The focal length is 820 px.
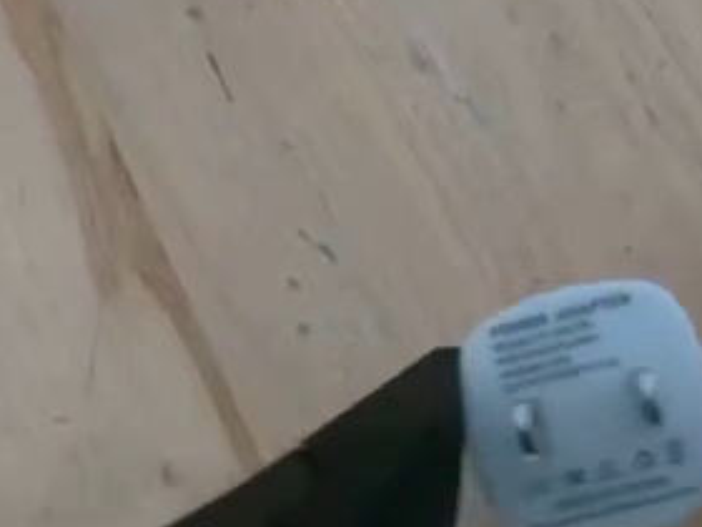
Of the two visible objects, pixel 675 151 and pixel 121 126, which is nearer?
pixel 675 151

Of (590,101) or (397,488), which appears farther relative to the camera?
(590,101)

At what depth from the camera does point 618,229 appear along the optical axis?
12.7 centimetres

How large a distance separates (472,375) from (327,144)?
60 mm

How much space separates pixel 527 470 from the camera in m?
0.095

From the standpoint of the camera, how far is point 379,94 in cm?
14.3

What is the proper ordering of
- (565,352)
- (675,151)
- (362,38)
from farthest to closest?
(362,38) → (675,151) → (565,352)

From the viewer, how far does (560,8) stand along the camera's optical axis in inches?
5.34

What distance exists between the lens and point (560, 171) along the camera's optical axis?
0.131m

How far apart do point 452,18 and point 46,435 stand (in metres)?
0.099

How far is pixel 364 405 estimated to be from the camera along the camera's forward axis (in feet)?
0.286

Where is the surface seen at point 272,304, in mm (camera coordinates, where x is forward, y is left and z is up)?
(143, 13, -7)

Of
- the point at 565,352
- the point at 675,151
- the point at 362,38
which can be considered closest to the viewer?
the point at 565,352

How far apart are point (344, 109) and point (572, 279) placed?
5.0 cm

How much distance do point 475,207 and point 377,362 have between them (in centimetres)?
3.0

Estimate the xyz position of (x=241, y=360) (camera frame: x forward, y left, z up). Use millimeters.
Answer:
(143, 17, -16)

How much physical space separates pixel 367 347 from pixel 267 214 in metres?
0.029

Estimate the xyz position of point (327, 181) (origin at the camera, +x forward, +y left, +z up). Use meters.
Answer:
(0.143, 0.004, 0.014)

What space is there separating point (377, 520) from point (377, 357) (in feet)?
0.224

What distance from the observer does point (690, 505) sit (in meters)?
0.092

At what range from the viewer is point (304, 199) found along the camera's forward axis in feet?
0.473

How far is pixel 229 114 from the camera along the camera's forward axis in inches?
5.96

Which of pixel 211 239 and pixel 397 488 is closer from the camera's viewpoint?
pixel 397 488
